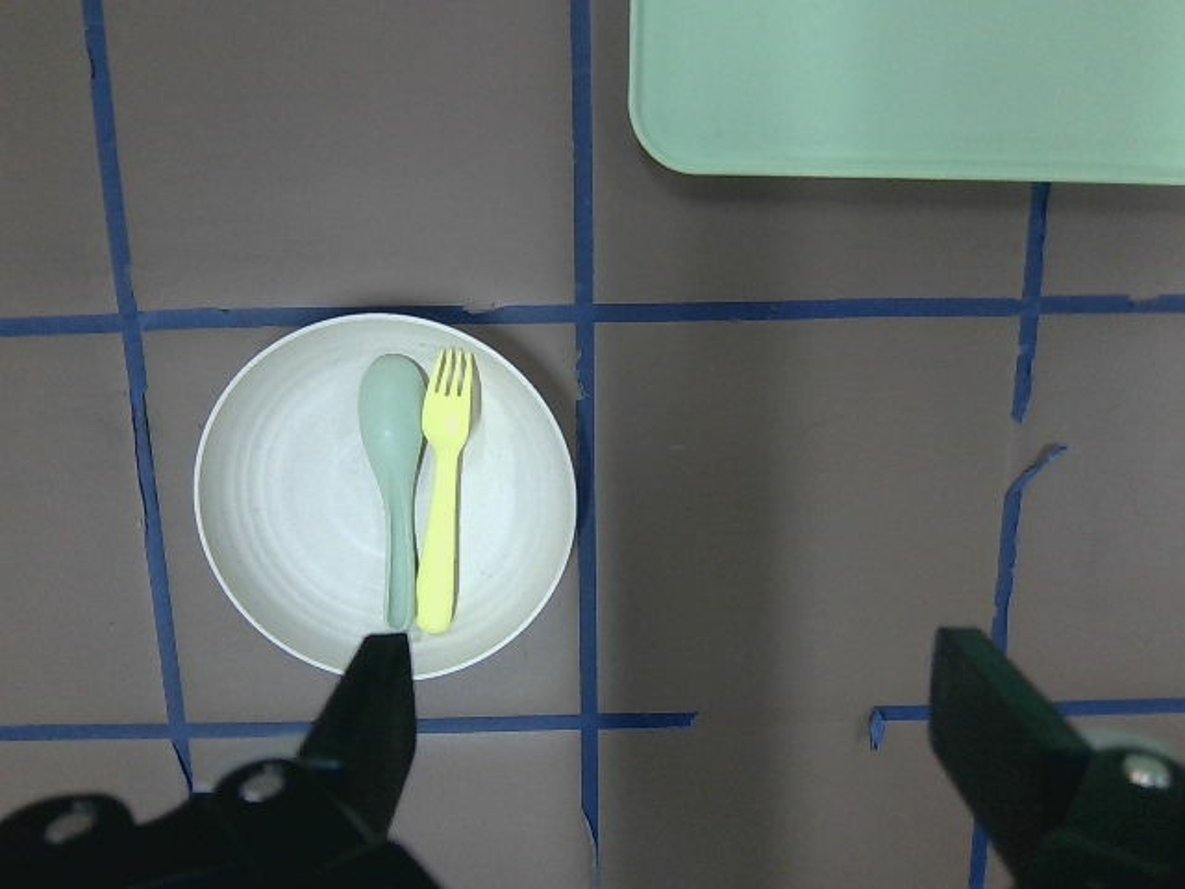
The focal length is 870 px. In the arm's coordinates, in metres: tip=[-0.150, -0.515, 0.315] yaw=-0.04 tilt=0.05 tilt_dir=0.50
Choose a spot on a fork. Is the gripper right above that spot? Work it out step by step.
Fork: pixel (447, 415)
Spot straight below the gripper: (616, 409)
Gap right in the image ≈ -0.088 m
Gap up in the image ≈ 0.000 m
Image right, in the arm's axes = (cos(yaw), sin(yaw)) = (cos(-0.04), sin(-0.04)) = (0.999, -0.040)
Image up, in the arm's axes = (-sin(yaw), cos(yaw)) = (0.040, 0.999)
Move = gap right * image right + gap up * image up = -0.088 * (0.999, -0.040) + 0.000 * (0.040, 0.999) = (-0.088, 0.004) m
Target = tip + move = (-0.150, -0.515) + (-0.088, 0.004) = (-0.238, -0.511) m
Length of the move = sqrt((-0.088)^2 + 0.004^2) = 0.088 m
Lined up (within 0.02 m)? 0.088 >= 0.02, so no
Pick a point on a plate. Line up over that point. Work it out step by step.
Plate: pixel (286, 491)
Spot straight below the gripper: (616, 409)
Gap right in the image ≈ -0.181 m
Gap up in the image ≈ -0.042 m
Image right, in the arm's axes = (cos(yaw), sin(yaw)) = (cos(-0.04), sin(-0.04)) = (0.999, -0.040)
Image up, in the arm's axes = (-sin(yaw), cos(yaw)) = (0.040, 0.999)
Move = gap right * image right + gap up * image up = -0.181 * (0.999, -0.040) + (-0.042) * (0.040, 0.999) = (-0.182, -0.035) m
Target = tip + move = (-0.150, -0.515) + (-0.182, -0.035) = (-0.332, -0.550) m
Length of the move = sqrt((-0.182)^2 + (-0.035)^2) = 0.185 m
Lined up before the move (within 0.02 m)? 0.185 >= 0.02, so no
